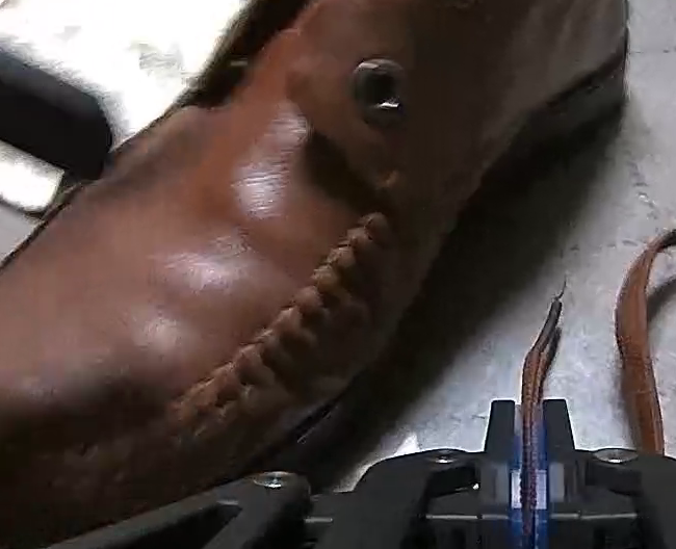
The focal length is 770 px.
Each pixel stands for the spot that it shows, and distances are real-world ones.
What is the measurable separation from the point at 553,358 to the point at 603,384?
1.3 cm

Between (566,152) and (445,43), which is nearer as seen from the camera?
(445,43)

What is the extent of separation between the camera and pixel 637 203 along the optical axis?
20.3 cm

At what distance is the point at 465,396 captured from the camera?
0.550ft

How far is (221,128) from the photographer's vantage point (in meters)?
0.155

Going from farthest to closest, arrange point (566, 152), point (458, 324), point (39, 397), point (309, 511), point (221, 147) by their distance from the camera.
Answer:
point (566, 152) > point (458, 324) > point (221, 147) > point (39, 397) > point (309, 511)

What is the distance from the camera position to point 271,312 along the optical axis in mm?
146

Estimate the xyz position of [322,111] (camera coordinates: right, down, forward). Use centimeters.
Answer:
(-0.3, -3.0, 14.5)

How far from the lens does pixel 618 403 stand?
0.161 metres

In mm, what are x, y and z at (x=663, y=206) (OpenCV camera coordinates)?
(90, -19, 202)

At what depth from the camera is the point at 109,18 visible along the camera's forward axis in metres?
0.319

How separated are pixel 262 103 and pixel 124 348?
0.055 meters

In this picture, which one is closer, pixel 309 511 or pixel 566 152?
pixel 309 511

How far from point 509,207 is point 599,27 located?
58 millimetres

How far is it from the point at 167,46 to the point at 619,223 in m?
0.184

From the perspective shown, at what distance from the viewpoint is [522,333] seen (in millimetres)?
178

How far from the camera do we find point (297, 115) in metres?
0.148

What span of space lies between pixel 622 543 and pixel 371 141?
0.290ft

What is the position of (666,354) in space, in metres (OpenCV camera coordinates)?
(0.075, 0.019, 0.167)

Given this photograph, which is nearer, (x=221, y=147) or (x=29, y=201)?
(x=221, y=147)

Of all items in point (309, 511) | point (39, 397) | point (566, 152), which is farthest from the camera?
point (566, 152)

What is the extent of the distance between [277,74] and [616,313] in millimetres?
97

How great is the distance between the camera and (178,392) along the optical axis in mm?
140
